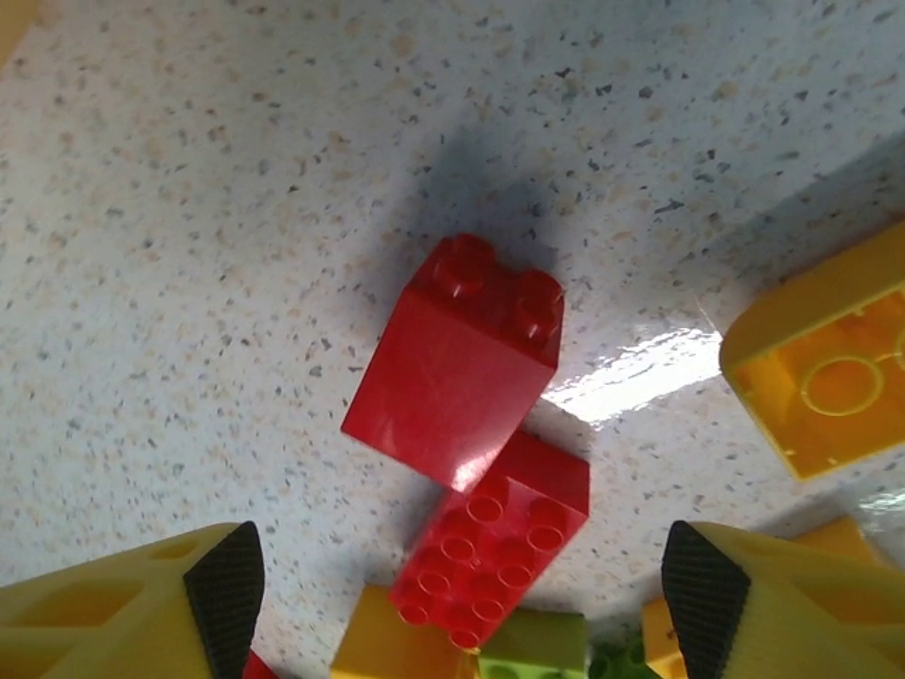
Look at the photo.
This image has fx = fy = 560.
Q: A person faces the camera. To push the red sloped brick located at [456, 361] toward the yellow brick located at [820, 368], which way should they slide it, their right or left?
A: left
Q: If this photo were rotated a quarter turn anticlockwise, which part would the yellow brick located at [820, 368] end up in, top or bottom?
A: top
